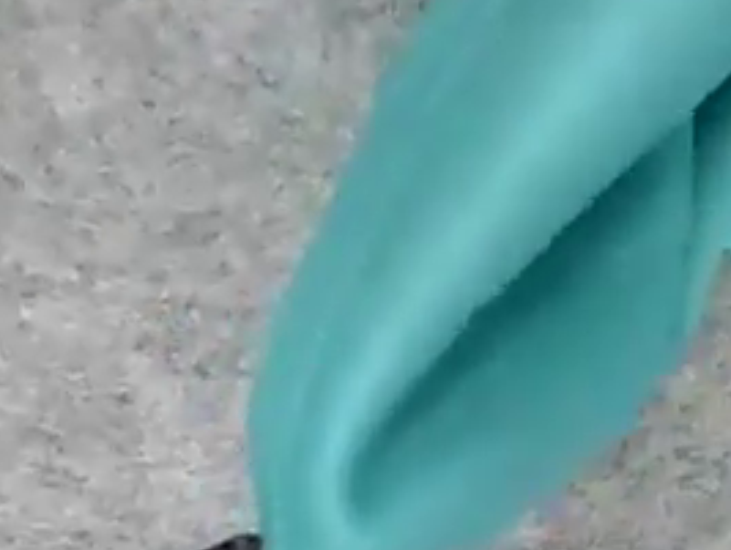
[request] Please tell me the depth of the spot at (x=650, y=433) as seen from the camera. Measure in mm.
[reply] 204
[request] Estimate the camera's range to the spot at (x=179, y=409). Measure in mm.
[reply] 199
[request] Can you tell me which is farther away, the spot at (x=105, y=42) or the spot at (x=121, y=532)?
[reply] spot at (x=121, y=532)
[request] Check: the spot at (x=390, y=42) nearer than 99mm to camera?
[reply] no
[request] Quick one: depth of the spot at (x=138, y=88), in mm?
[reply] 180
[request] How much distance separates the camera from the spot at (x=20, y=280), in mm?
[reply] 190
[request] What's the distance between the spot at (x=138, y=88) and the spot at (x=121, y=532), in mm?
[reply] 76
